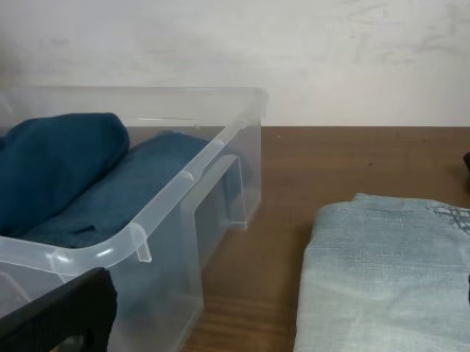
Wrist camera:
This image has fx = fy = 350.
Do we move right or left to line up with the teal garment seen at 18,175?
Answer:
left
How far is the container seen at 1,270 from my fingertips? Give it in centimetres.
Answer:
about 19.6 cm
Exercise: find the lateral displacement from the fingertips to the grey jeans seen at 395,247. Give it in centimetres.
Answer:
9.2 cm right
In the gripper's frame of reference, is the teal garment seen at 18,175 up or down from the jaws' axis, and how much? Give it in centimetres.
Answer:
8.5 cm down
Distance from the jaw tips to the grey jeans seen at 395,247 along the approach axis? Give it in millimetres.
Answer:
about 148 mm
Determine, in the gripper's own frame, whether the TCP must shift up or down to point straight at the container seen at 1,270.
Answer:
down
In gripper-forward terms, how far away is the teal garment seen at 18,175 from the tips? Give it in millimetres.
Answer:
about 231 mm
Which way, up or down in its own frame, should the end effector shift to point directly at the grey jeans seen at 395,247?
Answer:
down
